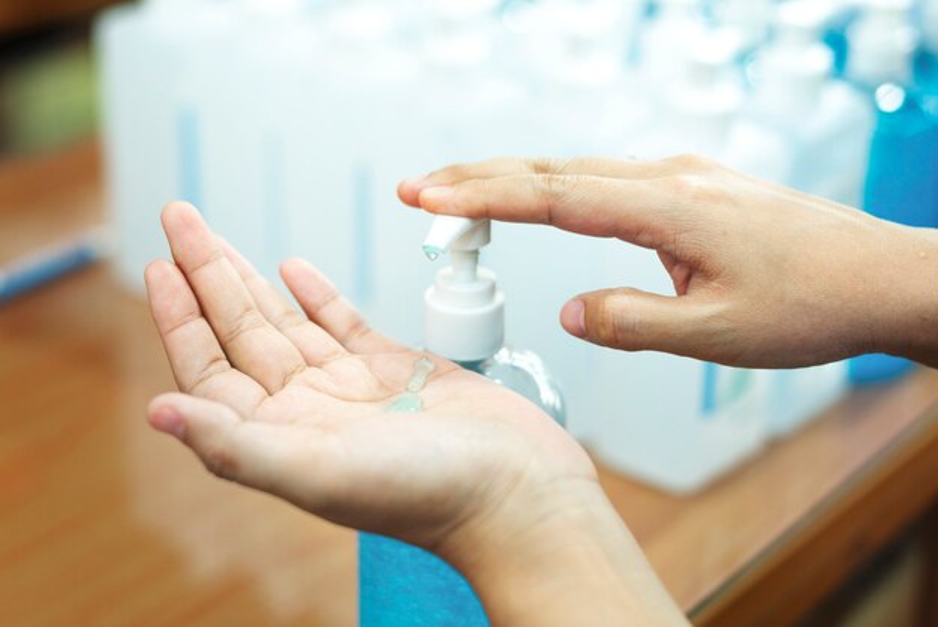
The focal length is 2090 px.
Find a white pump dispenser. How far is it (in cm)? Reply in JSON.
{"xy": [462, 293], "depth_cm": 77.3}
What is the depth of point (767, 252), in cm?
79.1
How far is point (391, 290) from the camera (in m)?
1.03
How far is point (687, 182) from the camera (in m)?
0.79
